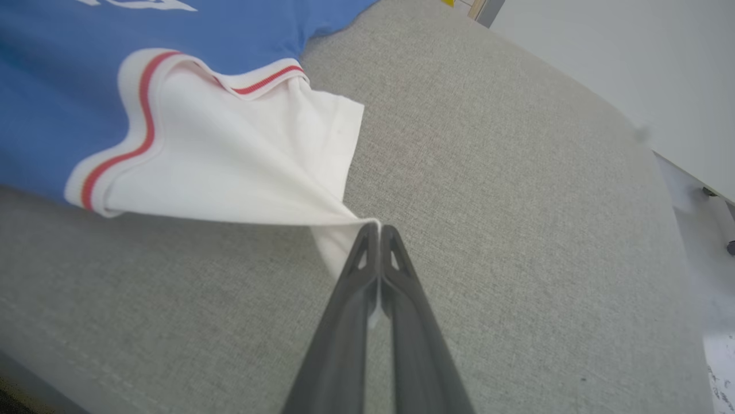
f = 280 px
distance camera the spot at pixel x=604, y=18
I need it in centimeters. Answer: 77.1 cm.
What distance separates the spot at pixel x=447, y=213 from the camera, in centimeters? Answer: 17.5 cm.
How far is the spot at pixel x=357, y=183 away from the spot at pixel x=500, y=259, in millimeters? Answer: 97 mm.
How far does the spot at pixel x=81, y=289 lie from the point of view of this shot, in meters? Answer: 0.112 m.
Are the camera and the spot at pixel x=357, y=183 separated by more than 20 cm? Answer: No.
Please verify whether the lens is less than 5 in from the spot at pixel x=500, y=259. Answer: No.
